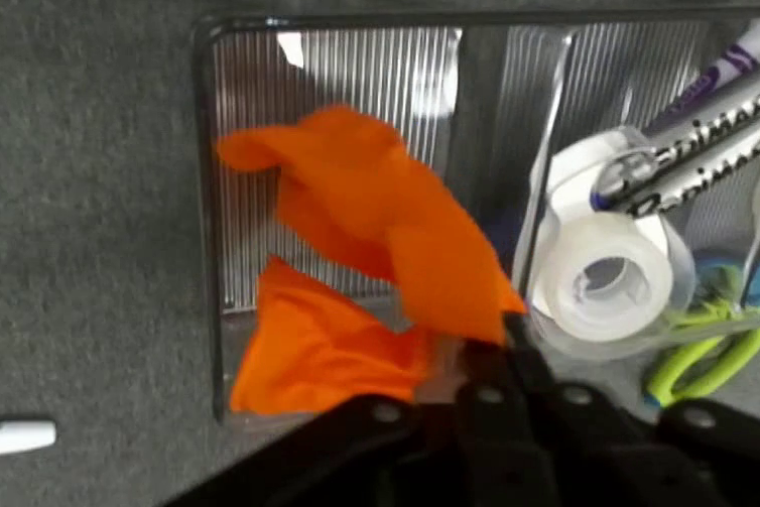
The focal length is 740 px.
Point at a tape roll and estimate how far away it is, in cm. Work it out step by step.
Pixel: (601, 309)
Endpoints: (555, 238), (652, 322)
Size in the image = √((652 − 555)² + (322 − 238)²) = 128 px
Actual size ≈ 4.8 cm
Distance = focal length × actual size ÷ size in the image = 740 × 4.8 ÷ 128 = 27.8 cm
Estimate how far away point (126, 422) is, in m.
0.294
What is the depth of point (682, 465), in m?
0.101
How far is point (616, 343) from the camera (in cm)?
28.1
